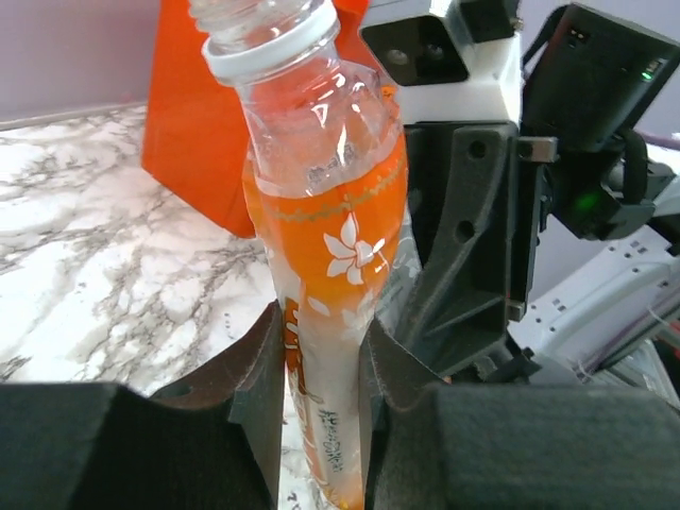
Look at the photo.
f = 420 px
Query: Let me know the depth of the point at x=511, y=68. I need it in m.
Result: 0.179 m from the camera.
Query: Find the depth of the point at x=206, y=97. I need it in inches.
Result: Roughly 22.1 in.
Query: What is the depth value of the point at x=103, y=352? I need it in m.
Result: Roughly 0.426 m.
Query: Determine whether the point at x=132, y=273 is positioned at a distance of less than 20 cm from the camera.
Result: No
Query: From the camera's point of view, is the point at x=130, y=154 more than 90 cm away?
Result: No
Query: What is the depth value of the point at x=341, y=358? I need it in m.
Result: I'd say 0.122 m.
